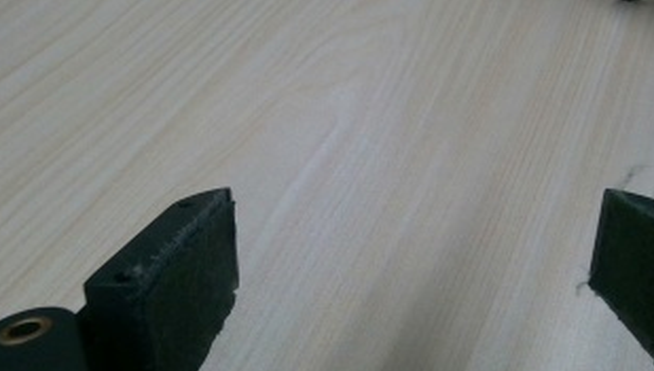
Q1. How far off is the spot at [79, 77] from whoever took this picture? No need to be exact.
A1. 0.21 metres.

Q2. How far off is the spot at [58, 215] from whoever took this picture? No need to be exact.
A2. 0.18 metres.

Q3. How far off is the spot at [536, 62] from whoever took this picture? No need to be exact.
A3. 0.20 metres.

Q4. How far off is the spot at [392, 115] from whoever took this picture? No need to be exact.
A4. 0.19 metres.

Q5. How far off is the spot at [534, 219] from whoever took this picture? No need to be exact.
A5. 0.16 metres.

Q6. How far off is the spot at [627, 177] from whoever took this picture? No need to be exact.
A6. 0.17 metres.

